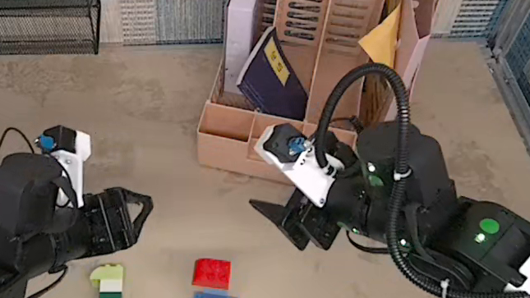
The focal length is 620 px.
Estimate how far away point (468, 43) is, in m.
1.248
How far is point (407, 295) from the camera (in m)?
0.907
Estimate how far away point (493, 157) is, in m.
1.073
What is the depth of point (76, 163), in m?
0.691
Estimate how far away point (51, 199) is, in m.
0.585
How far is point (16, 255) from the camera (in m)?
0.562
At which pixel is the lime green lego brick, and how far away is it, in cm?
(101, 273), 90.9 cm
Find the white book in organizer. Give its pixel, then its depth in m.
(247, 3), 0.997 m
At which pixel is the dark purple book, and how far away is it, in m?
(269, 80), 1.043 m
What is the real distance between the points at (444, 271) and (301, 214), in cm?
15.4
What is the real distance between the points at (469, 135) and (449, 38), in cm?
25.4
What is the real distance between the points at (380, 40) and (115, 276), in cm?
50.7
